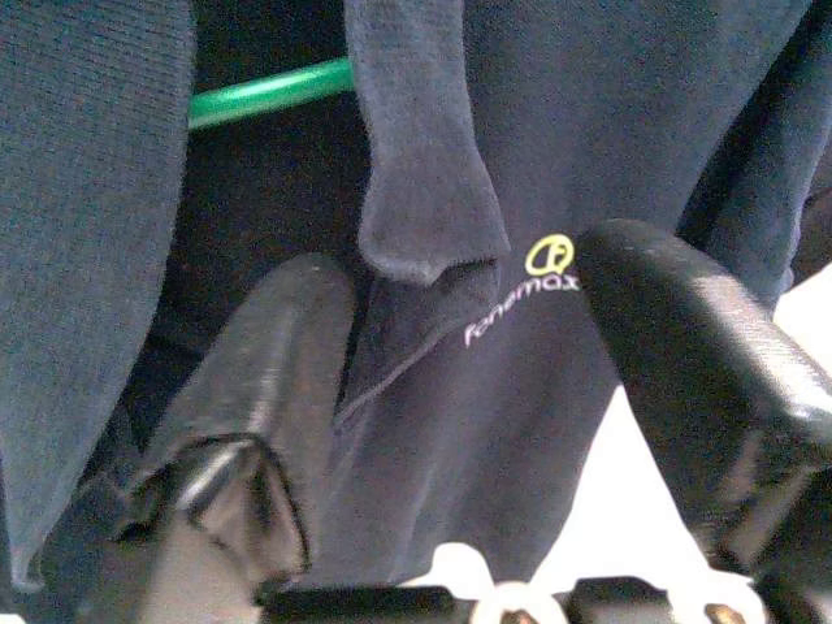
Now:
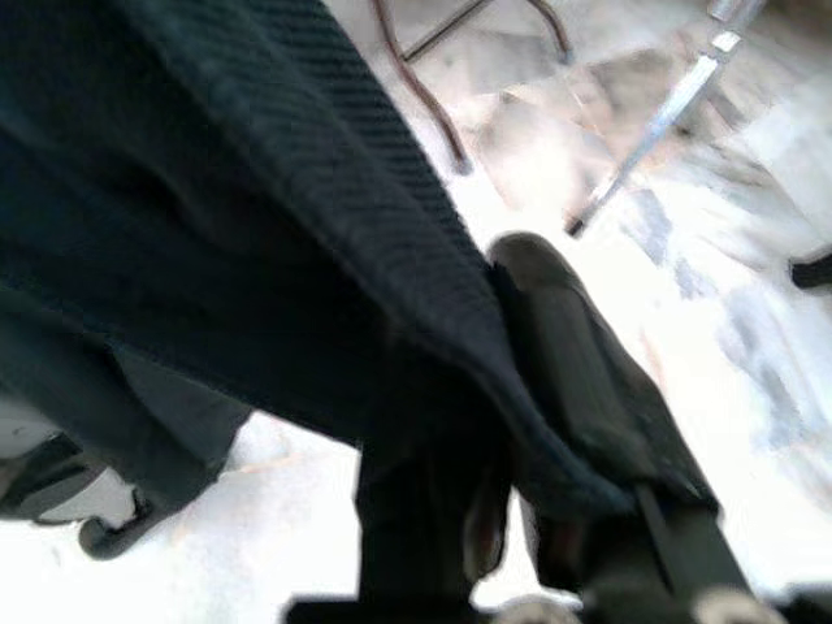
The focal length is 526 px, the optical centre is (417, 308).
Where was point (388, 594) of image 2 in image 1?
on the gripper
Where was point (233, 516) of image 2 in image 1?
out of view
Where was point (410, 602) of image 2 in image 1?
on the gripper
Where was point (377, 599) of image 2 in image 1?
on the gripper
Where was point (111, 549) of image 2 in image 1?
out of view
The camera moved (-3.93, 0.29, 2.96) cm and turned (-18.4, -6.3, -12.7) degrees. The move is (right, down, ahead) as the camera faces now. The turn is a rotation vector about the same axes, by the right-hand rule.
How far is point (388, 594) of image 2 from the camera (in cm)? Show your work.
Match in image 1: it moves with the camera, so can't triangulate
Depth ~ 7.0 cm
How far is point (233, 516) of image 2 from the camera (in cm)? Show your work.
Match in image 1: out of view, so can't triangulate
Depth ~ 70.4 cm
